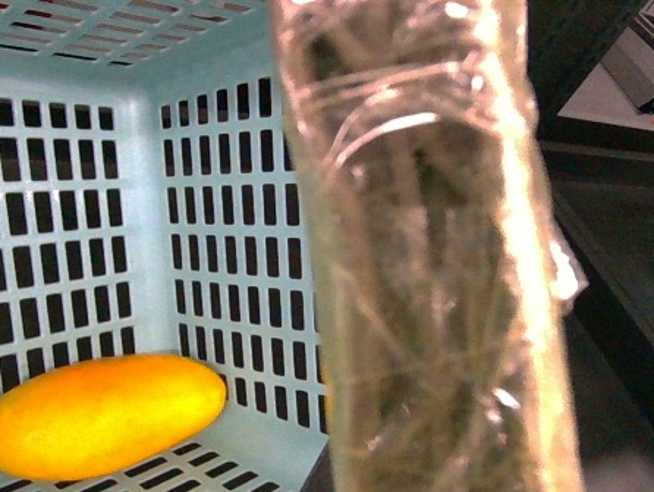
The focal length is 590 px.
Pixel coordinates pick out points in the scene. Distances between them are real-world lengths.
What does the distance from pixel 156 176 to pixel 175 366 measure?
0.108 metres

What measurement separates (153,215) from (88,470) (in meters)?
0.141

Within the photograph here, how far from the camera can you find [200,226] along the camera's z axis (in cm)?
32.7

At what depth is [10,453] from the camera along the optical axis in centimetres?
26.9

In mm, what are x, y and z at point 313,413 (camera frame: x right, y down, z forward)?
(-7, 85, 292)

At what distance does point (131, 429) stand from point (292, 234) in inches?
5.03

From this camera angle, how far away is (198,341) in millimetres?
344

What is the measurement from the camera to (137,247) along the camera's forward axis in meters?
0.339

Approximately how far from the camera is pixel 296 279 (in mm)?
291

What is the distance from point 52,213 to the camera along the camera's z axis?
0.310 meters

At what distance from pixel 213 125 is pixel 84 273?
0.110m

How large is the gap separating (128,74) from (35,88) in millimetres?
47

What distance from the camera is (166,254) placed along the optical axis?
0.347m

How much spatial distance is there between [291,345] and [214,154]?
3.98 inches

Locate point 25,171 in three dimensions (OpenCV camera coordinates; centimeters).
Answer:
(-13.5, -3.3, 26.6)

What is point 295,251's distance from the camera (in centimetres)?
28.9

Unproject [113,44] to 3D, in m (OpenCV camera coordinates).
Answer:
(-0.099, -0.093, 0.279)

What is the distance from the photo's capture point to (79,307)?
1.064ft
